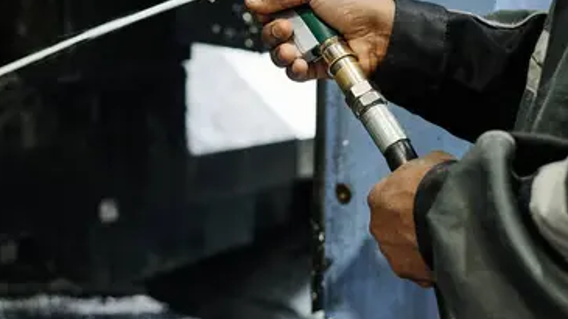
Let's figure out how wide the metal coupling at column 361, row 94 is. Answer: 2.7 centimetres
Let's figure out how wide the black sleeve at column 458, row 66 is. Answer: 13.5 centimetres
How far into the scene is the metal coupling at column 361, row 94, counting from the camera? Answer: 126.7 centimetres
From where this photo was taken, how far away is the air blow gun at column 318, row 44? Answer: 133.0 centimetres
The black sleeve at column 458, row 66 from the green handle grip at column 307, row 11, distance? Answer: 14.8 centimetres
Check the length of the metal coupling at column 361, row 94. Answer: 10.6 centimetres
